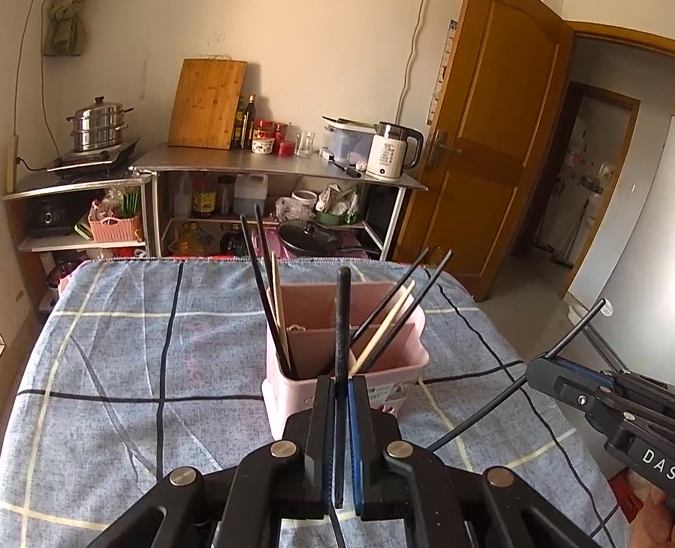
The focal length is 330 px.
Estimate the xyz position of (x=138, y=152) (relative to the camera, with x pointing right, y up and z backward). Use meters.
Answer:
(-0.941, 0.597, -1.257)

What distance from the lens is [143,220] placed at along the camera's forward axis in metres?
1.081

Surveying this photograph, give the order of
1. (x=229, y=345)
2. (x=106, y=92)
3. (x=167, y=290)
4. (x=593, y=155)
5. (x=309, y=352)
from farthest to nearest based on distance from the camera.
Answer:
(x=593, y=155)
(x=106, y=92)
(x=167, y=290)
(x=229, y=345)
(x=309, y=352)

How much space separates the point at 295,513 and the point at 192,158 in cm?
133.8

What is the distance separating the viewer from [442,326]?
0.532 m

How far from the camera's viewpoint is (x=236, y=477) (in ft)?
0.207

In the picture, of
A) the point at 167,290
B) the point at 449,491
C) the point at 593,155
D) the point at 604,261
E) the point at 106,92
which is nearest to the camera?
the point at 449,491

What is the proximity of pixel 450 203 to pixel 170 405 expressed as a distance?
154.9 cm

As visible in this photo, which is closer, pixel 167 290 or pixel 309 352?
pixel 309 352

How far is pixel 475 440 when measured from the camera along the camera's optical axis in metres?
0.334

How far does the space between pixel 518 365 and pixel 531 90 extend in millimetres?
1559

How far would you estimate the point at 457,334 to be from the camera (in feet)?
1.709

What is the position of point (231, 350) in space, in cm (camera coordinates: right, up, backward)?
(-13.7, -9.7, -39.4)

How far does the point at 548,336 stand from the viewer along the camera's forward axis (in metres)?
1.899

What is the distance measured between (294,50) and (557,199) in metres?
3.055

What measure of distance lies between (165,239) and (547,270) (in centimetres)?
345.1

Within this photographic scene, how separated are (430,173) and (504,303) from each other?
1243 millimetres

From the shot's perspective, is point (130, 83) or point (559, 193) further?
point (559, 193)

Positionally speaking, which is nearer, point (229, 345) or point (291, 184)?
point (229, 345)

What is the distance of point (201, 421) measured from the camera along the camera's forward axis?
0.300m

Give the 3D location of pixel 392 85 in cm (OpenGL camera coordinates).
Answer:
(28.4, 100.1, -149.1)

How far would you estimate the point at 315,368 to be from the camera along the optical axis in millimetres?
305

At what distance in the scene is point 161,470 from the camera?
9.36 inches
